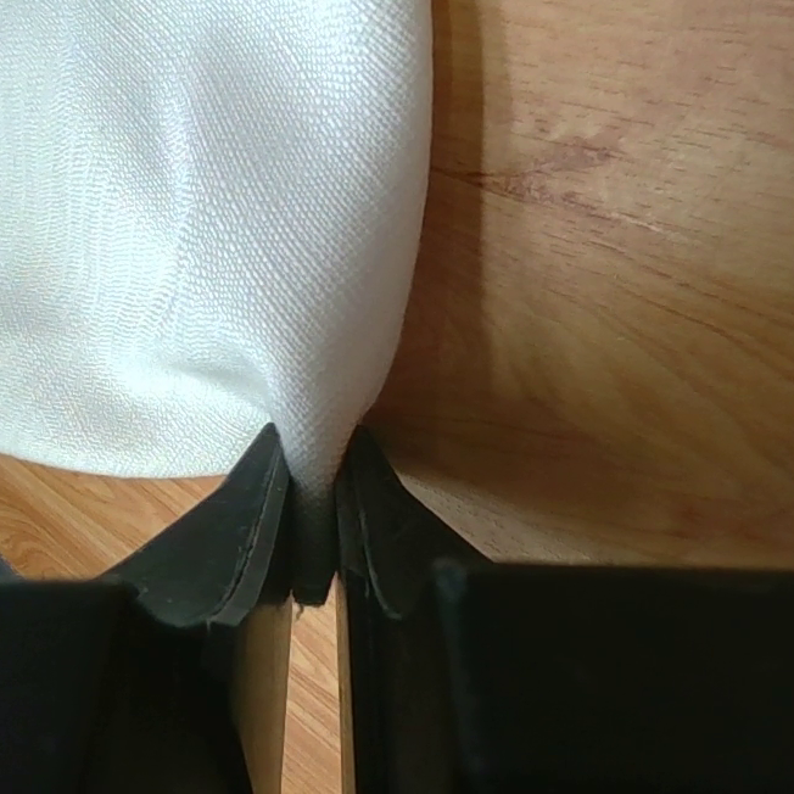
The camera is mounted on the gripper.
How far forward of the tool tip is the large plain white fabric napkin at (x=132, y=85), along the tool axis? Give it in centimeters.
5.5 centimeters
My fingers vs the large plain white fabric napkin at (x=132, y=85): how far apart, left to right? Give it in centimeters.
left: 3.5 centimeters
